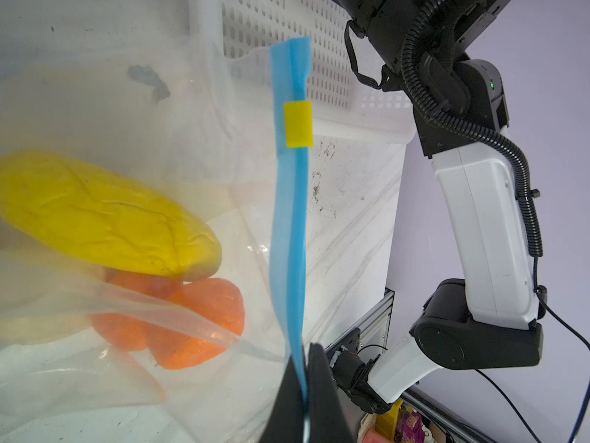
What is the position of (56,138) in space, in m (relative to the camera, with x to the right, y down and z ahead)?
(-0.171, -0.056, 0.187)

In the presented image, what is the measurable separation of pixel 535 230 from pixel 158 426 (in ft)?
1.440

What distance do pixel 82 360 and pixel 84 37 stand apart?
0.244 metres

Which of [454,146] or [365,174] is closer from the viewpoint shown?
[454,146]

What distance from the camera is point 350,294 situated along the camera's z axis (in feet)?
1.864

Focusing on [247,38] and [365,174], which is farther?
[365,174]

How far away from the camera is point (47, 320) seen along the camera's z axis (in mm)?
202

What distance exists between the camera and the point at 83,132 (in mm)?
197

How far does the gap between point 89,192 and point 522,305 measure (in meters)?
0.347

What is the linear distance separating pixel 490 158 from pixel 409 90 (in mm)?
86

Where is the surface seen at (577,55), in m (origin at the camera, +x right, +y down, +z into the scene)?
(0.534, -0.292, 0.436)

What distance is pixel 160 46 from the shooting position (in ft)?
0.714

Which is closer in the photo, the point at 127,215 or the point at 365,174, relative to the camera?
the point at 127,215

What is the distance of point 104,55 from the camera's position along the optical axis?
0.195 metres

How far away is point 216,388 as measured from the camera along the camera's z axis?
34.6 cm

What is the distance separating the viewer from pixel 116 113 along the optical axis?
20.7 centimetres

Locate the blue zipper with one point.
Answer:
(290, 230)

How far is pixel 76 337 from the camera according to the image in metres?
0.222
